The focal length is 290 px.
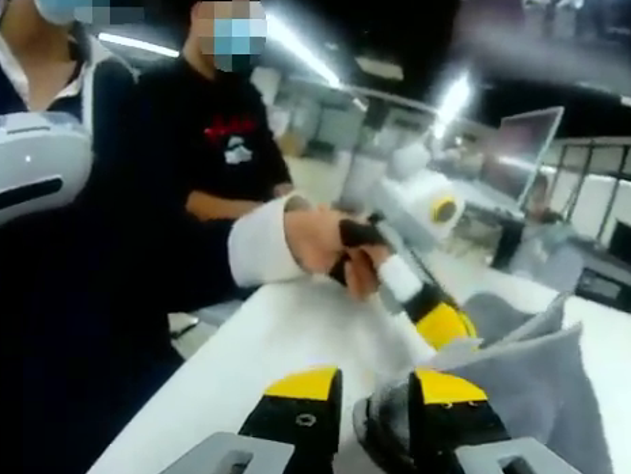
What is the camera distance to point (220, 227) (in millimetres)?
350

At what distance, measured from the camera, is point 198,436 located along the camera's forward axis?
0.433 ft

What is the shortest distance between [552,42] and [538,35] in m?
0.050

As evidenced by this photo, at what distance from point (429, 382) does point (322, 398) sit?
0.126 feet

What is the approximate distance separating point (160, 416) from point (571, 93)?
751 mm

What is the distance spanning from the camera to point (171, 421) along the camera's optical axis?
13.6 cm

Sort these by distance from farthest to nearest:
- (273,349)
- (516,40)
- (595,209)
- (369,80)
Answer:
(369,80)
(595,209)
(516,40)
(273,349)

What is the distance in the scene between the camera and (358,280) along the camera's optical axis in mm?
259

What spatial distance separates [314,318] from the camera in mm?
273

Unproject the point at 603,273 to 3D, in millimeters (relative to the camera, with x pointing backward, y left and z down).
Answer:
(-1258, -2013, 267)

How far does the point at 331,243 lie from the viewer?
0.270 meters

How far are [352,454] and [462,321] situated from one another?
117 millimetres

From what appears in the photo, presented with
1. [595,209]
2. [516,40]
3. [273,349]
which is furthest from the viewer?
[595,209]

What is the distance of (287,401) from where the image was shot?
80 mm

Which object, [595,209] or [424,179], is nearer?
[424,179]

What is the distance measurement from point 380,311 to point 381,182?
14.4 cm

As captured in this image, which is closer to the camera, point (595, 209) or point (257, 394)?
point (257, 394)

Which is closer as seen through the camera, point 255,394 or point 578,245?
point 255,394

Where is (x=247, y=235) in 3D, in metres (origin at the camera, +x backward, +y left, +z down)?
(-0.318, 0.077, -0.002)

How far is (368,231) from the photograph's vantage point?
22.2 centimetres

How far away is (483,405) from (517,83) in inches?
28.34

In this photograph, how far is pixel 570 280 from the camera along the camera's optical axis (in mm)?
1427

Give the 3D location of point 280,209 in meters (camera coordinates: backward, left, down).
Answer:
(-0.310, 0.039, -0.029)
